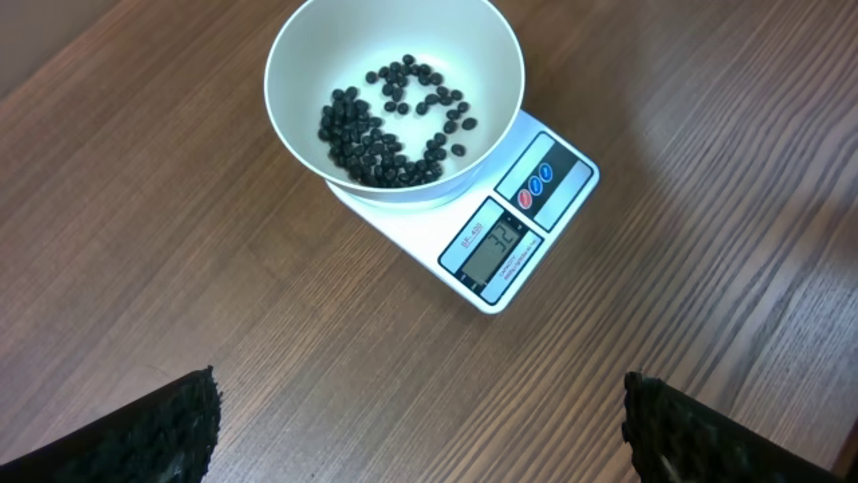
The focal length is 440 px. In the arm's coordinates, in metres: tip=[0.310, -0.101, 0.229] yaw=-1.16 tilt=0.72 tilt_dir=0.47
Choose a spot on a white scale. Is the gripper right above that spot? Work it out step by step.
White scale: pixel (480, 239)
Spot straight below the gripper: (444, 372)
Error right in the image ≈ 0.028 m
Error up in the image ≈ 0.098 m
Image right, in the arm's axes = (cos(yaw), sin(yaw)) = (cos(-1.16), sin(-1.16)) = (0.399, -0.917)
Image up, in the arm's axes = (-sin(yaw), cos(yaw)) = (0.917, 0.399)
Move = error right · image right + error up · image up = 0.028 · (0.399, -0.917) + 0.098 · (0.917, 0.399) = (0.101, 0.013) m
New position = tip + move = (0.310, -0.101) + (0.101, 0.013) = (0.411, -0.088) m
Length of the move = √(0.101² + 0.013²) = 0.102 m
Lined up (within 0.02 m)? 0.102 ≥ 0.02, so no
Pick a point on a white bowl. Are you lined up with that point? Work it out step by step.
White bowl: pixel (343, 38)
Spot straight below the gripper: (444, 372)
Error right in the image ≈ -0.075 m
Error up in the image ≈ 0.244 m
Image right, in the arm's axes = (cos(yaw), sin(yaw)) = (cos(-1.16), sin(-1.16)) = (0.399, -0.917)
Image up, in the arm's axes = (-sin(yaw), cos(yaw)) = (0.917, 0.399)
Move = error right · image right + error up · image up = -0.075 · (0.399, -0.917) + 0.244 · (0.917, 0.399) = (0.194, 0.166) m
New position = tip + move = (0.310, -0.101) + (0.194, 0.166) = (0.504, 0.065) m
Length of the move = √(0.194² + 0.166²) = 0.255 m
Lined up (within 0.02 m)? 0.255 ≥ 0.02, so no
